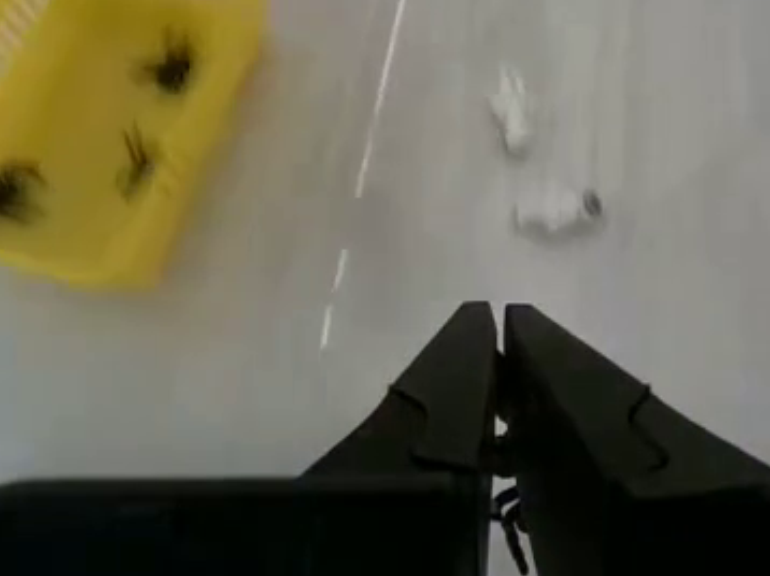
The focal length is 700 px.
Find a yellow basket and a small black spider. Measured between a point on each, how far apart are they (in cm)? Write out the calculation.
Yellow basket: at (7, 134), depth ≈ 26.6 cm
Small black spider: at (164, 74), depth ≈ 28.1 cm
Difference across the image ≈ 6.1 cm
Depth difference = 28.1 − 26.6 = 1.5 cm
Straight-line distance = √(difference across the image² + depth difference²) = √(6.1² + 1.5²) = 6.3 cm
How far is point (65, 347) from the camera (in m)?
0.242
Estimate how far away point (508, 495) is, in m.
0.228
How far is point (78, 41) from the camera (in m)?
0.285
